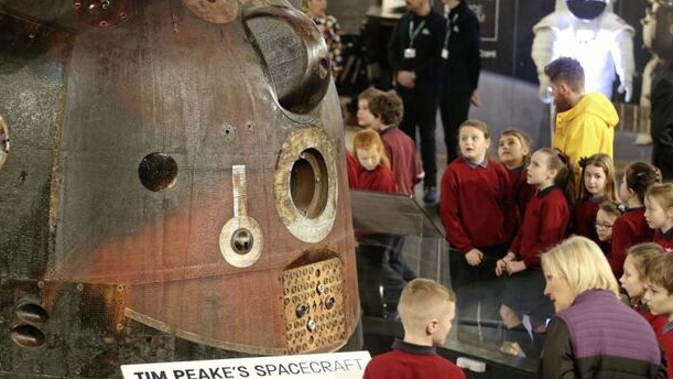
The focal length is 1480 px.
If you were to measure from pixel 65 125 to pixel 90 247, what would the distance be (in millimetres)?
510

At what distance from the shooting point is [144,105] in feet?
19.8

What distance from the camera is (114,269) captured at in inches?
235

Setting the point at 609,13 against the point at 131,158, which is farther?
the point at 609,13

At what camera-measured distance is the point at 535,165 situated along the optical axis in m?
8.18

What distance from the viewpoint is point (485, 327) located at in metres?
8.44

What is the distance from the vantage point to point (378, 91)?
994 cm

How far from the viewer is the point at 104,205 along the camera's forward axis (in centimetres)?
596

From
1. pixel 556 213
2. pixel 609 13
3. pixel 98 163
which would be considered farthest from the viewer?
pixel 609 13

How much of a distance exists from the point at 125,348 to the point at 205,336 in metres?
0.34

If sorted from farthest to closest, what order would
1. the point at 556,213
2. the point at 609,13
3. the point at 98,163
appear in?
the point at 609,13
the point at 556,213
the point at 98,163

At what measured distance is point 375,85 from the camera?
1515 cm

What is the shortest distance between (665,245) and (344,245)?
1700mm

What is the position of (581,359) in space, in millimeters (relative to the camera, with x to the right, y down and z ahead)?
(855, 595, 5202)

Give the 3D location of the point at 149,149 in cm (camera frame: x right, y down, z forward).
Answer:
(-76, -16, 601)

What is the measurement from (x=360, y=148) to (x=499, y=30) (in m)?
4.91

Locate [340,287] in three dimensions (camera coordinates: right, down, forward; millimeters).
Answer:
(20, 437, 6651)

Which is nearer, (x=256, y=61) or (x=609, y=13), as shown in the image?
(x=256, y=61)

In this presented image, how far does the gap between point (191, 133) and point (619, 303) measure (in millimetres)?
1888

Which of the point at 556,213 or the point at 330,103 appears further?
the point at 556,213

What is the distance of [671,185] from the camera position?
733 centimetres

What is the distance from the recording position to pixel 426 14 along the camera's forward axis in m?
13.2

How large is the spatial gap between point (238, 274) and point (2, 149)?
1105 millimetres
